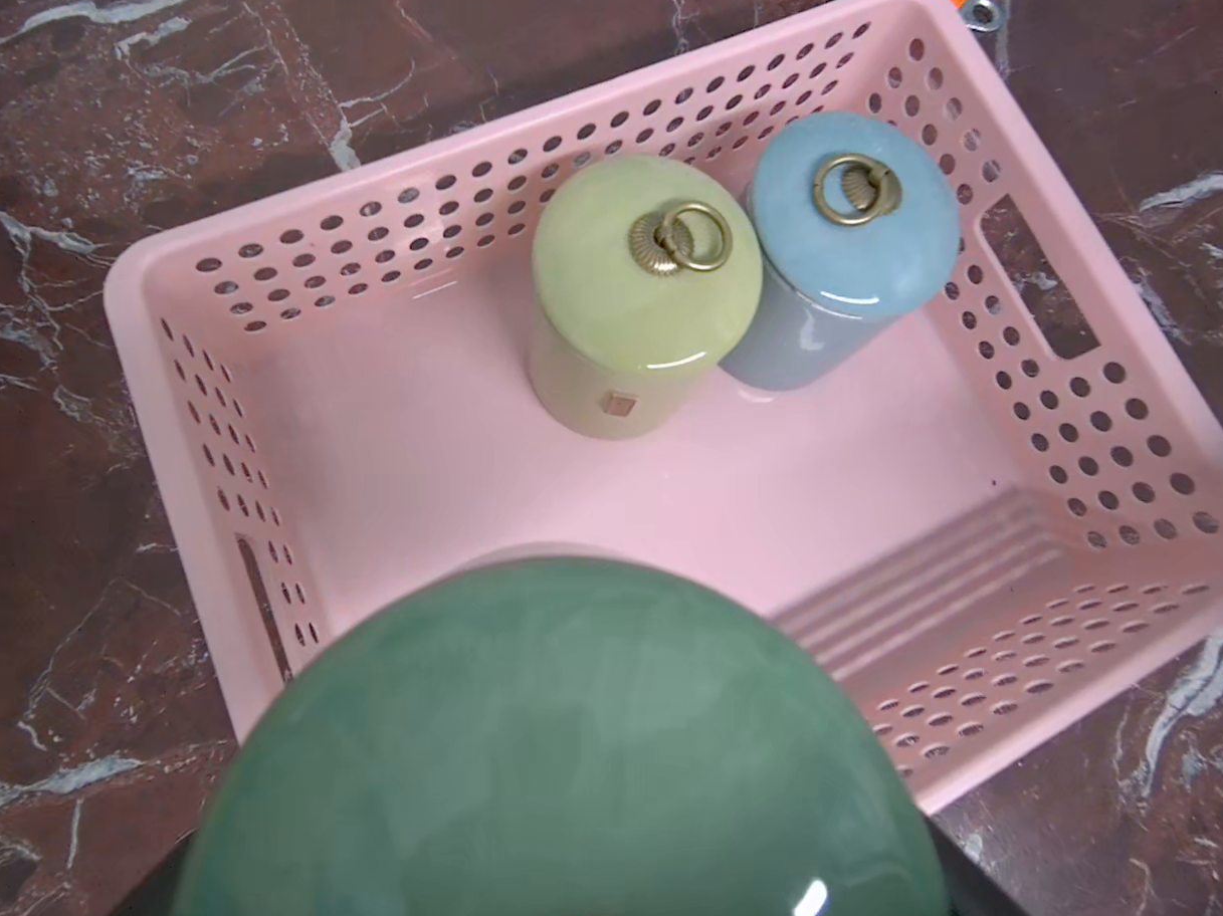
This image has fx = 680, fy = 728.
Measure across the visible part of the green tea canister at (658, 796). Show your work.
Actual size: about 7.3 cm
Edge pixels: (213, 796), (909, 796)
Size in pixels = 909 - 213 = 696 px
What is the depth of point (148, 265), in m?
0.22
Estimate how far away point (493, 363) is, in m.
0.31
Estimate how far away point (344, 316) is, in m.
0.30
